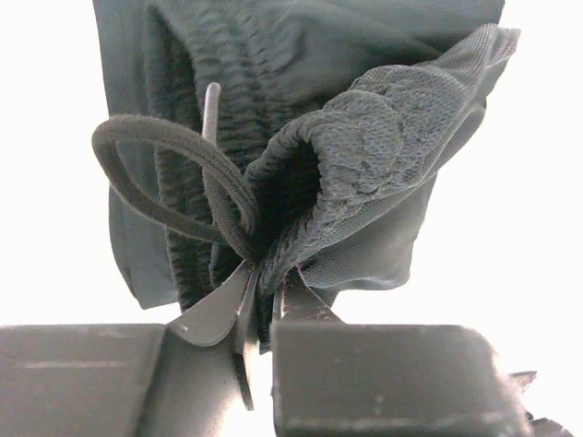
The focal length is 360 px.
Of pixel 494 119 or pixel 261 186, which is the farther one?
pixel 494 119

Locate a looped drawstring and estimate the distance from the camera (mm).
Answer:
(162, 173), 155 mm

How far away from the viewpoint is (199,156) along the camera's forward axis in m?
0.108

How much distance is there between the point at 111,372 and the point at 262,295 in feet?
0.277

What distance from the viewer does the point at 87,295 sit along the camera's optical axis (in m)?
0.292

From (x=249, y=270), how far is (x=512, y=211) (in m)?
0.373

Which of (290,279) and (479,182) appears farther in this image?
(479,182)

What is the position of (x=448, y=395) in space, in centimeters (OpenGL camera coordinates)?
(1.3, -1.5, -3.0)

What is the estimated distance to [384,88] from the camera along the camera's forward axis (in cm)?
13.6

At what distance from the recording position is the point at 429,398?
3.0cm

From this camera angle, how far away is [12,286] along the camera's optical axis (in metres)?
0.269

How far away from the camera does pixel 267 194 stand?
135 millimetres

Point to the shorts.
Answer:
(365, 136)

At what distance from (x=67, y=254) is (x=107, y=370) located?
28.3cm

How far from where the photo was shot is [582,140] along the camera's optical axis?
367mm

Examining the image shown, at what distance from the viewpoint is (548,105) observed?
329mm

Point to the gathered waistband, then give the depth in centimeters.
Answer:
(384, 118), 12.6 centimeters

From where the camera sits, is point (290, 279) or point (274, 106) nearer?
point (290, 279)

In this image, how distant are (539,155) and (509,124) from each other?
6.3 centimetres

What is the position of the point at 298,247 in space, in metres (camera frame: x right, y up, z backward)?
(0.002, -0.010, -0.119)
